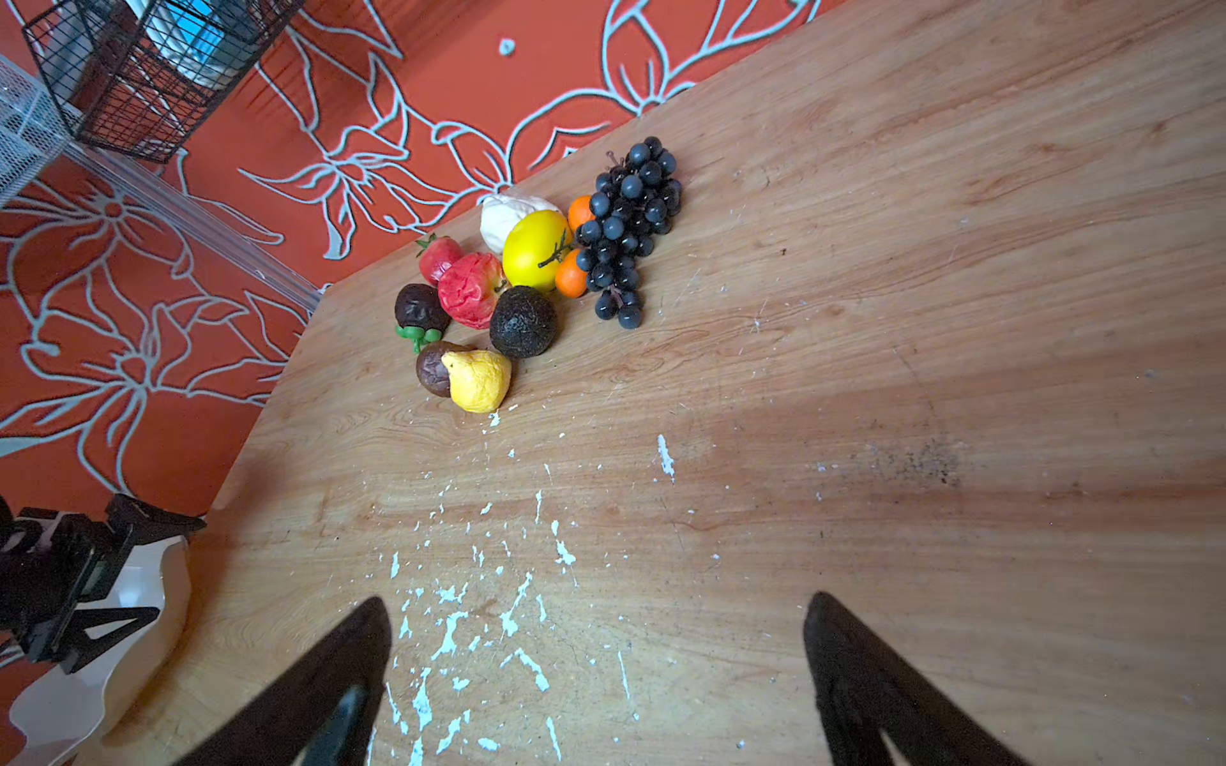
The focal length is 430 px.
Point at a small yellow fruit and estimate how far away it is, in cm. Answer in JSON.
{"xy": [479, 371], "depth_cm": 36.9}
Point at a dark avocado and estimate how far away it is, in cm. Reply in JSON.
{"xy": [525, 317], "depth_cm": 35.8}
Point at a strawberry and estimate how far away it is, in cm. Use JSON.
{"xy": [440, 253], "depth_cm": 52.6}
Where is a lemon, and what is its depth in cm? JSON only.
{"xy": [538, 246], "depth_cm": 40.0}
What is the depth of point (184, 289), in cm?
70.8
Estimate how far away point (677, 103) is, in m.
0.485
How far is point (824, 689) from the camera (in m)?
0.088
